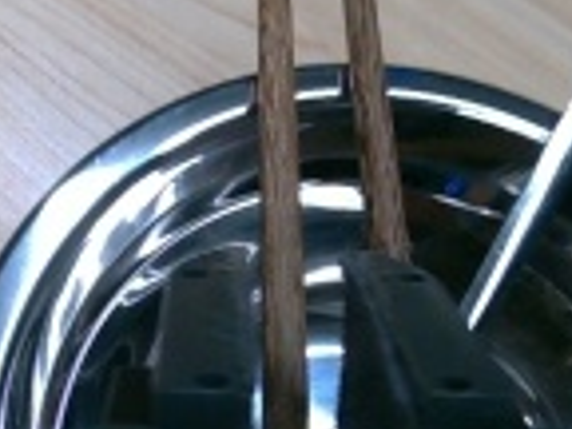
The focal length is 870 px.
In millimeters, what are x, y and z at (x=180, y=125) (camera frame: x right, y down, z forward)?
(-17, -14, 139)

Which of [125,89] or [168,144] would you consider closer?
[168,144]

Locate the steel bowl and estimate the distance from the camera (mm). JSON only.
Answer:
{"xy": [41, 280], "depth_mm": 124}

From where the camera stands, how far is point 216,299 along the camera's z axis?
9.3 cm

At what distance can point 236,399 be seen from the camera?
0.250 ft

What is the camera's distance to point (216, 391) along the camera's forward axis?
76mm

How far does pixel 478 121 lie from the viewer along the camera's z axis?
0.157 m

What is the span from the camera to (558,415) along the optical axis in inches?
6.47

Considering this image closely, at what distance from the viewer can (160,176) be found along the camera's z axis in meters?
0.139

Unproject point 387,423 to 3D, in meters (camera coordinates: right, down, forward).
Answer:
(0.009, 0.020, 0.081)

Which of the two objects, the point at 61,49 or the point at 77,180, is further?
the point at 61,49

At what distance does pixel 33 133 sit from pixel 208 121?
0.238 ft

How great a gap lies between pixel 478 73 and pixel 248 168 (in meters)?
0.108

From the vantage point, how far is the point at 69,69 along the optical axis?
0.205m

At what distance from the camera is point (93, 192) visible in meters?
0.132

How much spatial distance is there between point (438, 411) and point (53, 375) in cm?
7.1

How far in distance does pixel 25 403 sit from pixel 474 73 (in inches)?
6.14
